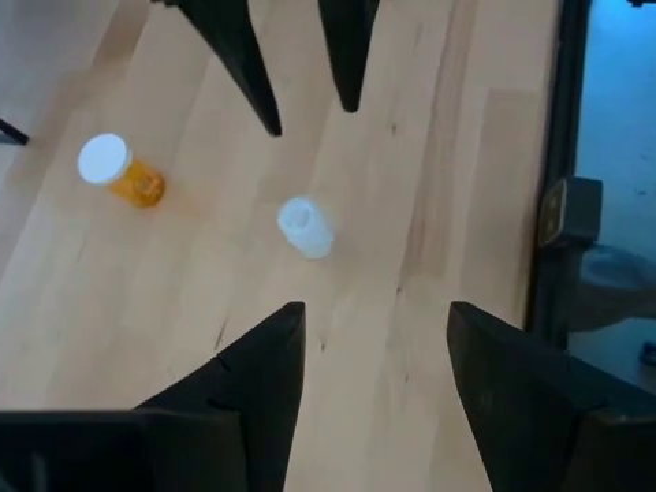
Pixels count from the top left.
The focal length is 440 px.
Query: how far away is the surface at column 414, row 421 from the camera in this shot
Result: Roughly 32.7 cm from the viewpoint.
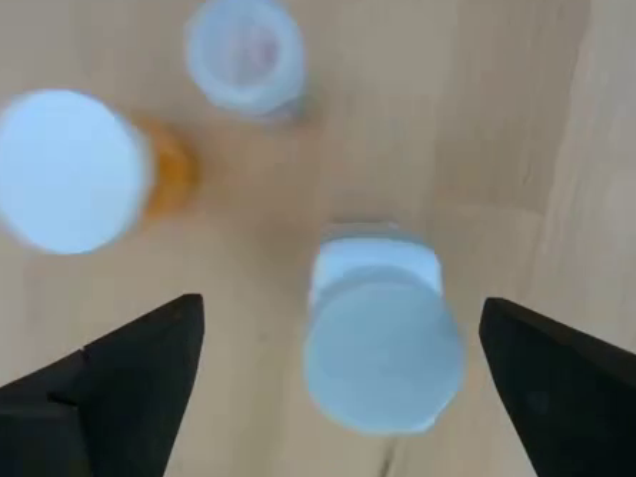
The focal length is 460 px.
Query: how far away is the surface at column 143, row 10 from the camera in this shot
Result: Roughly 18.1 cm from the viewpoint.
